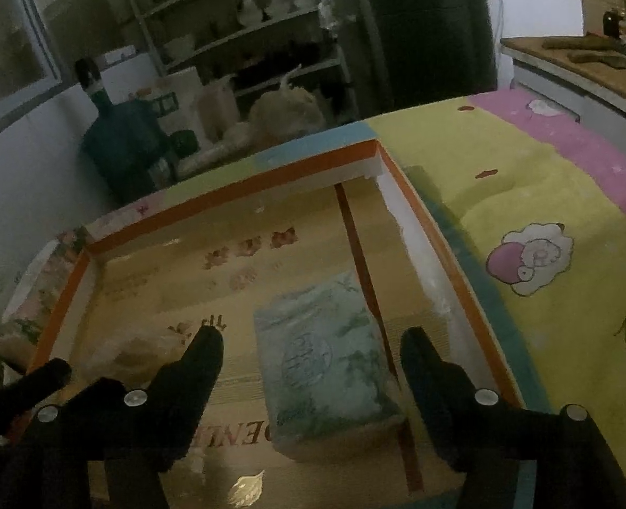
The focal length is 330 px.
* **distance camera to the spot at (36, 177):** 0.623 metres.
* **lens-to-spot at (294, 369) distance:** 0.129 metres.
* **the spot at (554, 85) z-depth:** 0.618 metres.
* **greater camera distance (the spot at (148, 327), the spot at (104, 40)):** The spot at (104, 40).
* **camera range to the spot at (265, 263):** 0.220 metres.
